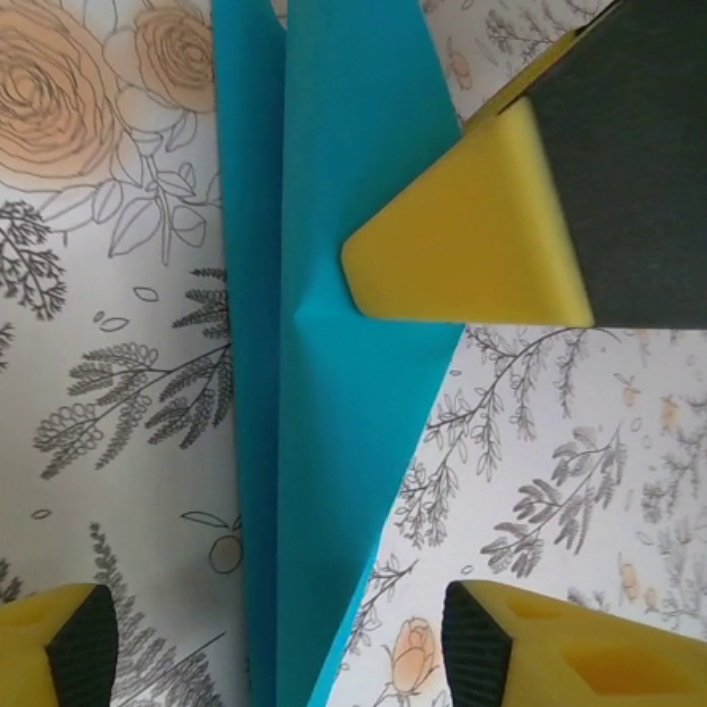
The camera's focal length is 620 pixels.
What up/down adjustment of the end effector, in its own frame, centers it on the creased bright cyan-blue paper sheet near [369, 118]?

You'd move 6.6 centimeters up.

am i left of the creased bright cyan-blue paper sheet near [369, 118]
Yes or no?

Yes.

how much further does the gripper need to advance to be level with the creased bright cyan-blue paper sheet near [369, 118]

5.9 centimeters along the approach axis.

